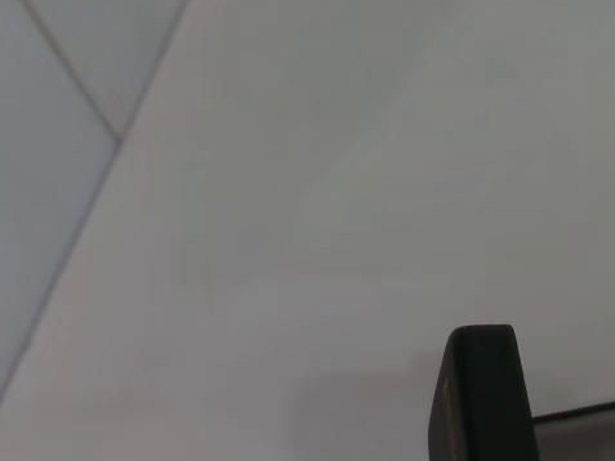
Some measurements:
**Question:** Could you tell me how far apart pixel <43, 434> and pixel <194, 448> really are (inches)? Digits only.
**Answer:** 3.1

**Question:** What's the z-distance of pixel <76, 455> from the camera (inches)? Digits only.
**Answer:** 13.8

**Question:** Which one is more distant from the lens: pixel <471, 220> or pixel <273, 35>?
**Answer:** pixel <273, 35>

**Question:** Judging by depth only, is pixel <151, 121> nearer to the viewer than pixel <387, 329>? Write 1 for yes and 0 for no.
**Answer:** 0

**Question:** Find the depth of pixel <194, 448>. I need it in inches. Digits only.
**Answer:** 13.1

